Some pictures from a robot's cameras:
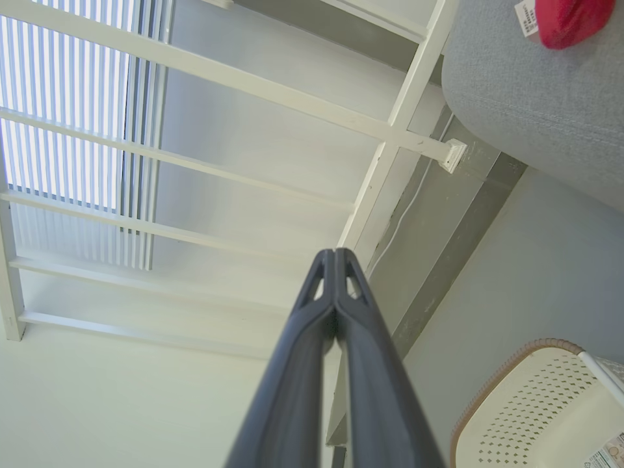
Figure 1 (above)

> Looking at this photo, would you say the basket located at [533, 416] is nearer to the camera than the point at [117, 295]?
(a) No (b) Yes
b
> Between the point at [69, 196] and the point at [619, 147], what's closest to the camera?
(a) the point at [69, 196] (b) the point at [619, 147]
b
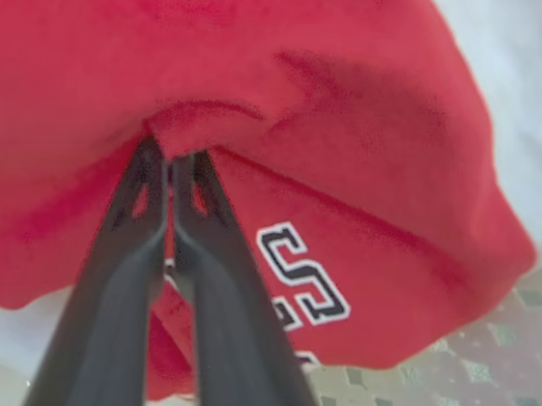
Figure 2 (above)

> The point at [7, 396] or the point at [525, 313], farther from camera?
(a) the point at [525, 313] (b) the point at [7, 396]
b
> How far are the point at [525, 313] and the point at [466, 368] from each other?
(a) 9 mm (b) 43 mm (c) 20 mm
c
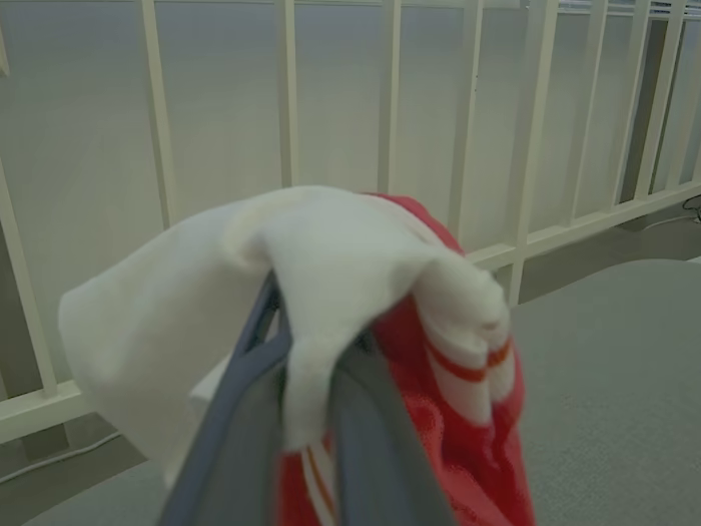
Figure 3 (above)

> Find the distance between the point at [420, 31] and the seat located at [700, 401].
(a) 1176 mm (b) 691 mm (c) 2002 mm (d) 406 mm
b
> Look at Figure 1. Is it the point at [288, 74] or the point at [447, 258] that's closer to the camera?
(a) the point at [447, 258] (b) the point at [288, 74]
a
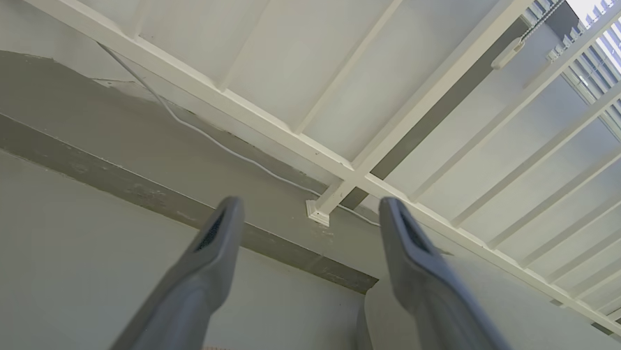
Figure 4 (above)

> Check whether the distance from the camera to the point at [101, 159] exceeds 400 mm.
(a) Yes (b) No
a
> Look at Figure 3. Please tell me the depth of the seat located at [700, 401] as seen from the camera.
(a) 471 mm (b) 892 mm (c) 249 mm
a
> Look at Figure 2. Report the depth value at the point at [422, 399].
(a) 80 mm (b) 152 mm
b
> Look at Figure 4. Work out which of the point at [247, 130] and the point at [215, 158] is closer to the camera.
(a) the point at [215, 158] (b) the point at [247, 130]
a
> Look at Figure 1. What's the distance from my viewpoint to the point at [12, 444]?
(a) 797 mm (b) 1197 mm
a
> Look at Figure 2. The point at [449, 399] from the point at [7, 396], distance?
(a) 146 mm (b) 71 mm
a
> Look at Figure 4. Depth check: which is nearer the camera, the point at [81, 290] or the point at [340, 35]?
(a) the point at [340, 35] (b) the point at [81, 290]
b
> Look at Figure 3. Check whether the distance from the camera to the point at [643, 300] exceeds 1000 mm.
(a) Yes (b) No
b
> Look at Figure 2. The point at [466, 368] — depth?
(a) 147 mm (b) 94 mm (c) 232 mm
a
